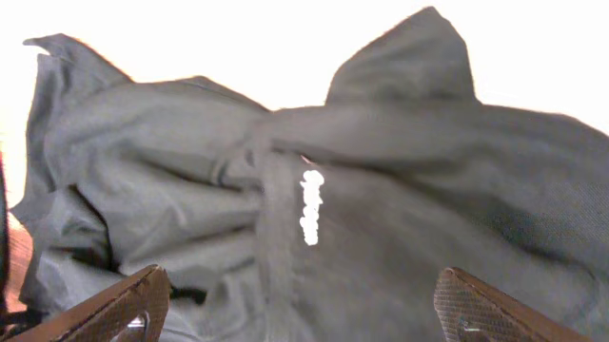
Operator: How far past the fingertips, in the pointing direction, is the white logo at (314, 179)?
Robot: Around 13.6 centimetres forward.
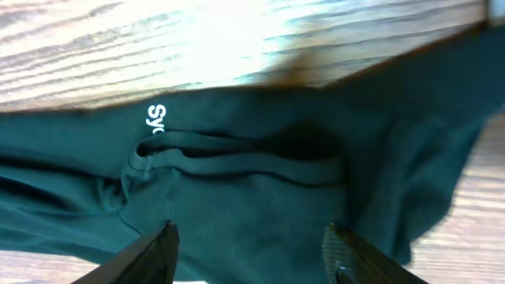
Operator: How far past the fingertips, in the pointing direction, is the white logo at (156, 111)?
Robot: Around 10.1 centimetres forward.
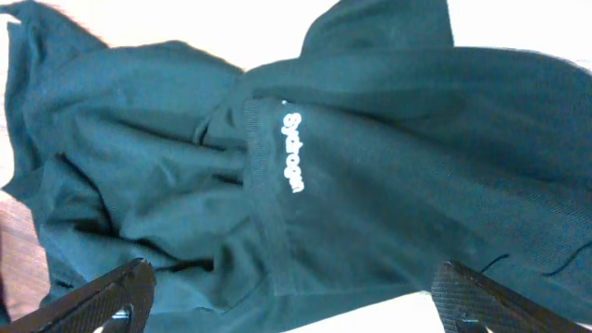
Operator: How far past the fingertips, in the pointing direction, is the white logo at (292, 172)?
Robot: Around 10.3 centimetres forward.
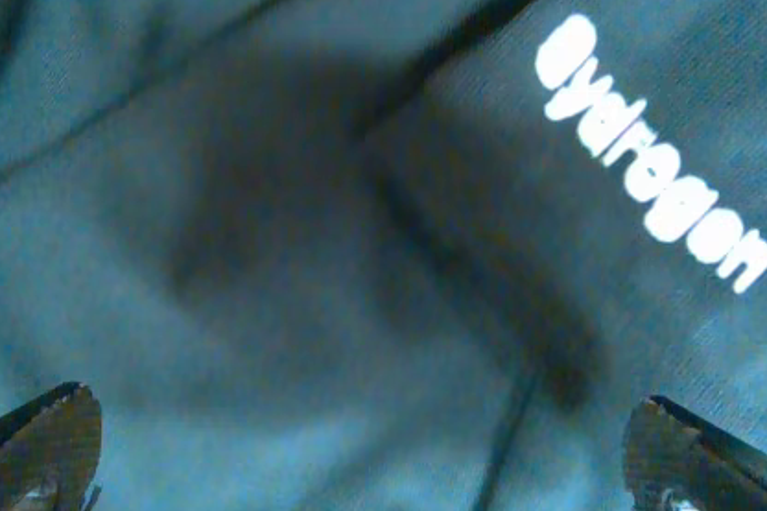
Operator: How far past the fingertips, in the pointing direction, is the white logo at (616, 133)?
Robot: Around 4.1 centimetres forward.
